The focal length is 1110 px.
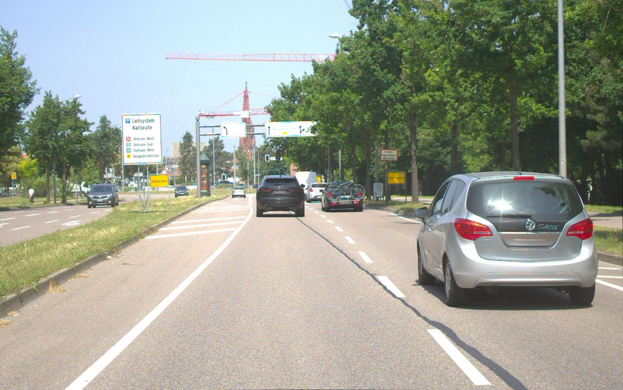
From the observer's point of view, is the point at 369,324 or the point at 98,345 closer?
the point at 98,345

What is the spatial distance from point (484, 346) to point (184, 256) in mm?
11514

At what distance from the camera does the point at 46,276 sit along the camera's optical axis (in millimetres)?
14589

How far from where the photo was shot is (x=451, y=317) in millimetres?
12152

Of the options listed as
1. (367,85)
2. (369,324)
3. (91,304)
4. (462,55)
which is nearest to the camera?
(369,324)

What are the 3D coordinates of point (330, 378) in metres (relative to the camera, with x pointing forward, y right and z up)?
(8.52, 0.16, -1.43)

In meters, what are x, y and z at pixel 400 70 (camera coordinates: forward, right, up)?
(51.65, 4.24, 5.57)

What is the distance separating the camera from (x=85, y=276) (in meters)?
16.7

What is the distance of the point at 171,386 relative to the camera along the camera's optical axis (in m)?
8.10

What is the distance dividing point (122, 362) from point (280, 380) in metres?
1.57

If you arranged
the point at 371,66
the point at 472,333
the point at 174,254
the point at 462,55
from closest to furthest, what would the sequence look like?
1. the point at 472,333
2. the point at 174,254
3. the point at 462,55
4. the point at 371,66

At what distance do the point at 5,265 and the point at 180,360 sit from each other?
7552 mm

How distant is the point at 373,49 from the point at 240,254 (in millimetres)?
31104

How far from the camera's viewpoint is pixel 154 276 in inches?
664

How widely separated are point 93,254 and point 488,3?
1550 cm

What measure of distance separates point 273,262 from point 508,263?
27.4 feet

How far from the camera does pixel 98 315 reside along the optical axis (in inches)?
482

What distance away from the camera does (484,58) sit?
3332 cm

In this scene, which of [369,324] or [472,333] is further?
[369,324]

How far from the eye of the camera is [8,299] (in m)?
12.1

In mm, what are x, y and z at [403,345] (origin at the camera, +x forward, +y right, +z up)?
(10091, 854, -1392)

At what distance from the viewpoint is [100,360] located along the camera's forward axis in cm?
931

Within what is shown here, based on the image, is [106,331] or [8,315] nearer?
[106,331]
